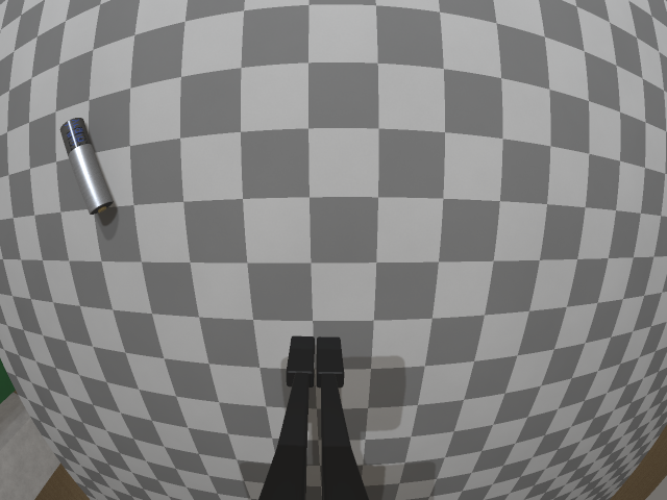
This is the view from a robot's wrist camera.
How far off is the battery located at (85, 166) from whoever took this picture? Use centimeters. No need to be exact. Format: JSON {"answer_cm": 12}
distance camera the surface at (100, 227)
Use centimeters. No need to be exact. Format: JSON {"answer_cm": 14}
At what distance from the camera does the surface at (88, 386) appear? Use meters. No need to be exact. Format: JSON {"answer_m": 0.17}
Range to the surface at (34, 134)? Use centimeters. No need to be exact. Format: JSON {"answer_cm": 12}
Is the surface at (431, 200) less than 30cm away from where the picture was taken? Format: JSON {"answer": true}
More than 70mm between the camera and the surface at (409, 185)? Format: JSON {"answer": true}
